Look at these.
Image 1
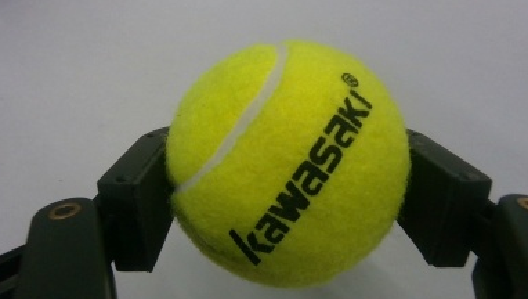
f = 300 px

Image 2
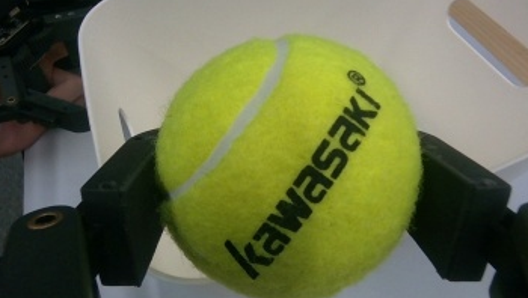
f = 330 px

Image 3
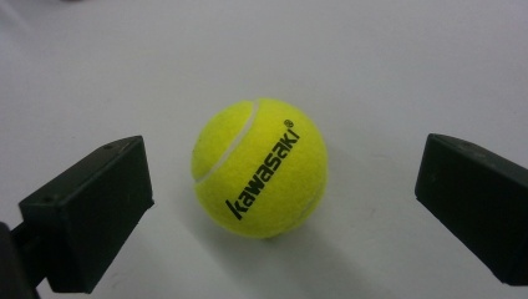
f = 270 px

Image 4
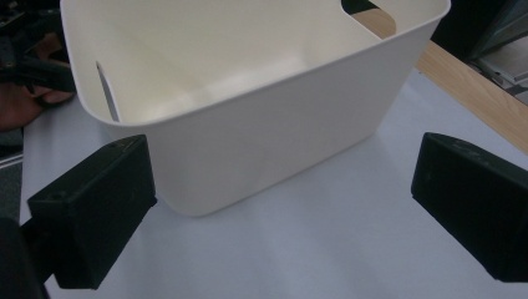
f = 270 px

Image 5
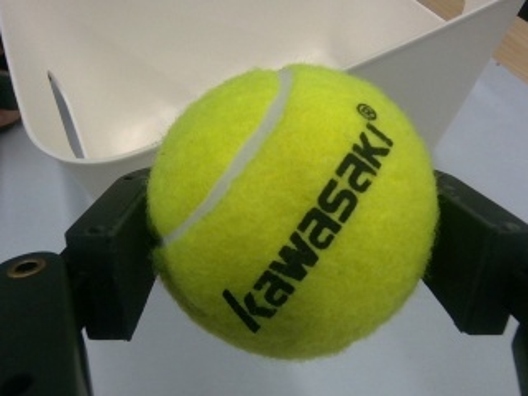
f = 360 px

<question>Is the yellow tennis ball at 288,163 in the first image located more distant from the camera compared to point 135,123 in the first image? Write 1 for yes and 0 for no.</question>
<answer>0</answer>
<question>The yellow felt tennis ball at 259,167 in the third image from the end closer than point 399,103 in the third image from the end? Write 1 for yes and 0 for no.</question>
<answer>1</answer>
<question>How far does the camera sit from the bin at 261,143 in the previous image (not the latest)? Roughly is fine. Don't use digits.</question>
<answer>one hundred ninety-one millimetres</answer>
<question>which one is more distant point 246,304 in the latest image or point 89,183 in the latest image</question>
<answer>point 89,183 in the latest image</answer>
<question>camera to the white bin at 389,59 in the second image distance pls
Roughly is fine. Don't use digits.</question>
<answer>three hundred twenty-two millimetres</answer>
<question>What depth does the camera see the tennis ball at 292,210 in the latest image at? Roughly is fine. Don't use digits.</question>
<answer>sixty-seven millimetres</answer>
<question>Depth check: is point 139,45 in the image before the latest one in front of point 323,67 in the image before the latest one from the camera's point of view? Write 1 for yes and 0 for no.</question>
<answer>0</answer>
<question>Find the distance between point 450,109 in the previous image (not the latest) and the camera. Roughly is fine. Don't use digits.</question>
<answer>three hundred twenty-nine millimetres</answer>
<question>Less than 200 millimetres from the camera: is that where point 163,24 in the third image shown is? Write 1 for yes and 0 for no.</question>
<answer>0</answer>
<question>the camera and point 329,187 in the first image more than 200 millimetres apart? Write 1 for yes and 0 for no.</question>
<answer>0</answer>
